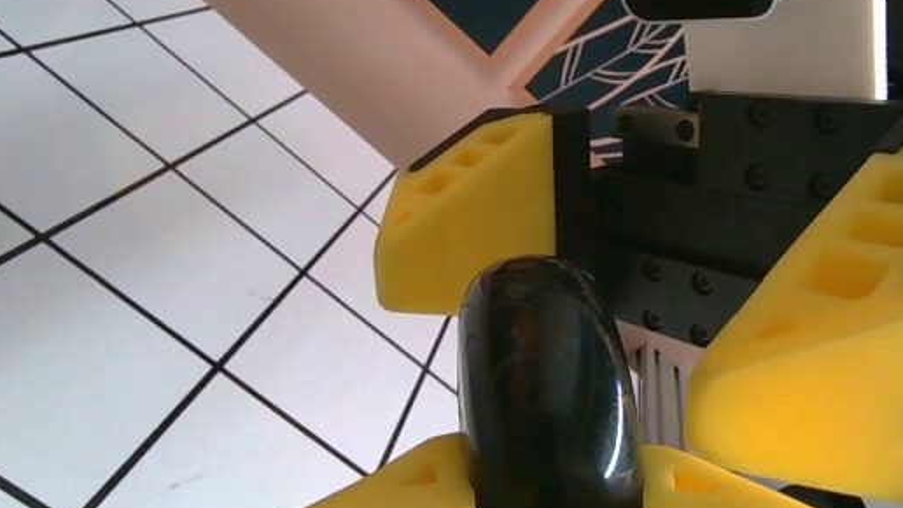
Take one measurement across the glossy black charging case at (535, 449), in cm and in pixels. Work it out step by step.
Real span: about 1.8 cm
Edges: (473, 457), (637, 437)
Span in the image = sqrt((637 - 473)^2 + (457 - 437)^2) = 165 px
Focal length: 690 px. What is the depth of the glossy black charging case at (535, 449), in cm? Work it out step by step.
Distance from the camera = focal length * real span / span in the image = 690 * 1.8 / 165 = 7.5 cm
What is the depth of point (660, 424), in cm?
63.5
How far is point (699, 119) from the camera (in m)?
0.18
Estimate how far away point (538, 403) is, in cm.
7.3
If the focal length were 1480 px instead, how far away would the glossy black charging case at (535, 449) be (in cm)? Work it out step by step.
Distance from the camera = focal length * real span / span in the image = 1480 * 1.8 / 165 = 16.1 cm
